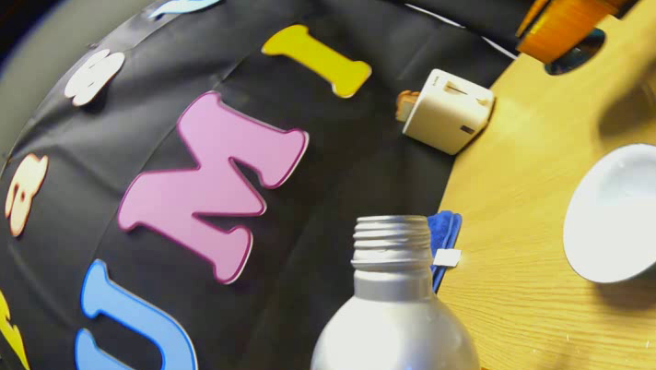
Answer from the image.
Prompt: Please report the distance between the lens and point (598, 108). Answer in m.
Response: 0.166 m.

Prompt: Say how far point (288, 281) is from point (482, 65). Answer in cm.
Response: 62.7 cm.

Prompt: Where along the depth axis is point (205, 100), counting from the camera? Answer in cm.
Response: 59.8 cm.

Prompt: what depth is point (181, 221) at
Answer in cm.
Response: 49.7 cm.

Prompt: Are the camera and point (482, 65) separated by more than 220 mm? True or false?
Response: True.

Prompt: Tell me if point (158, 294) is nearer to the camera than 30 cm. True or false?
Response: False.

